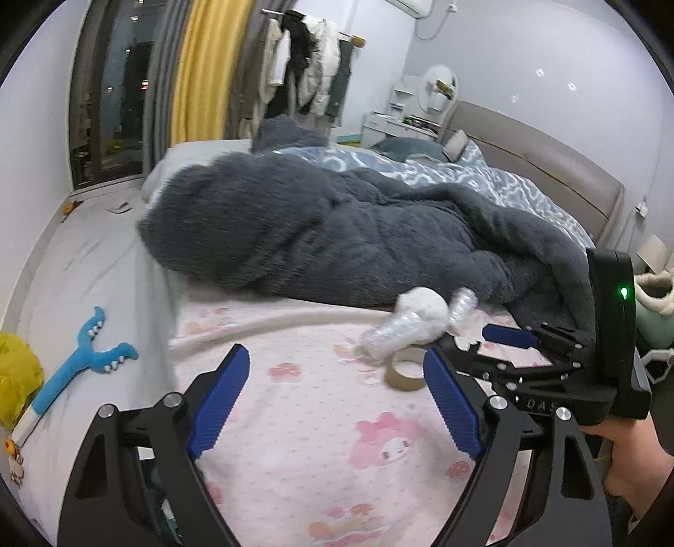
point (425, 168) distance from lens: 88.8 cm
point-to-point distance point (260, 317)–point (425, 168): 89.1 cm
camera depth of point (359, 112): 214.2 cm
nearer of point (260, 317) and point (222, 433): Point (222, 433)
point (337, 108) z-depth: 170.2 cm
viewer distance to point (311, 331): 27.3 cm
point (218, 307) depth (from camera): 25.1 cm
